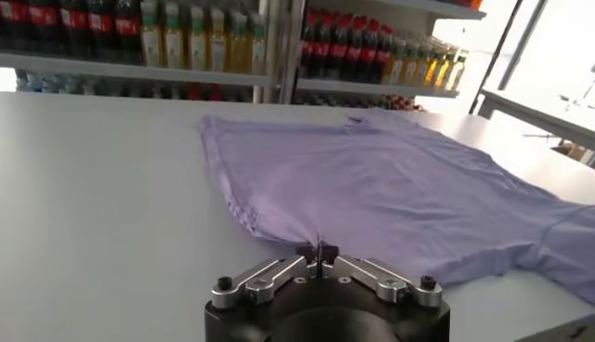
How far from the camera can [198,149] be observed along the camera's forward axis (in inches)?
18.32

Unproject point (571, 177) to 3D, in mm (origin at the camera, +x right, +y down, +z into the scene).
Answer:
(566, 2, 629)

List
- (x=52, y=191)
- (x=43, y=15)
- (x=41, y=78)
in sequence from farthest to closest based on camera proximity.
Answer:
(x=41, y=78) → (x=43, y=15) → (x=52, y=191)

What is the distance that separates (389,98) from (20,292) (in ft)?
5.300

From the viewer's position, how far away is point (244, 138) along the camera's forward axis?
0.506 m

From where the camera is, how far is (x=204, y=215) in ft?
1.123

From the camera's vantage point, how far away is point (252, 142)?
0.499m

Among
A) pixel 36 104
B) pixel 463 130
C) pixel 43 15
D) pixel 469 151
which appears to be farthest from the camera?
pixel 43 15

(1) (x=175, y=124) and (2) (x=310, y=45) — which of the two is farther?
(2) (x=310, y=45)

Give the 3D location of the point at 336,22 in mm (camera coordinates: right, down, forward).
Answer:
(152, -602, 1202)

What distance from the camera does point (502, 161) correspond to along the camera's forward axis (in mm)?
636

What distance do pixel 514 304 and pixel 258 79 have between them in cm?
103.3

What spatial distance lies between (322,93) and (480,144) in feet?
2.983

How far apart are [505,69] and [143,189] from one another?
108.68 inches

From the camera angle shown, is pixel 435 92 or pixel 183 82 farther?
pixel 435 92

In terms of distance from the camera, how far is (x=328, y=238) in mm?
335

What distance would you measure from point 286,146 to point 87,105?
353 millimetres

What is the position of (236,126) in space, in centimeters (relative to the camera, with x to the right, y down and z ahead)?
(-10.6, -8.6, 53.6)

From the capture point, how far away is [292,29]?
0.993m

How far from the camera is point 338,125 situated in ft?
2.029

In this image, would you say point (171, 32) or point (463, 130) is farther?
point (171, 32)

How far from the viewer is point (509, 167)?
613mm

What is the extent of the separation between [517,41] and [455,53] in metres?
1.295
